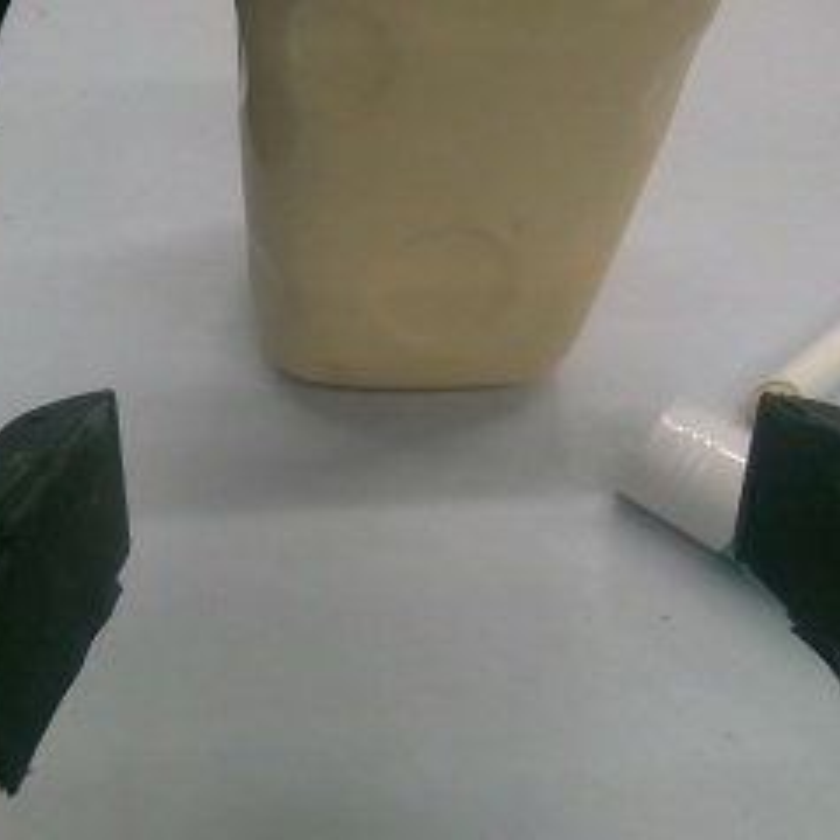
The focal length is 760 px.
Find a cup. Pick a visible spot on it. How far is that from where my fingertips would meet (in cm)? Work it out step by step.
Where the fingertips would meet: at (421, 433), depth ≈ 11.2 cm
Cup: at (470, 194), depth ≈ 14.1 cm
Forward = object depth - fingertip depth = 14.1 - 11.2 = 2.9 cm
Right of the fingertips ≈ 1.2 cm
Down from the fingertips ≈ -4.4 cm
Straight-line distance = √(forward² + right² + down²) = √(2.9² + 1.2² + (-4.4)²) = 5.4 cm
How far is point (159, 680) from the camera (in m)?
0.150
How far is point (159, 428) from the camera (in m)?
0.187
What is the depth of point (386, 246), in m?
0.150
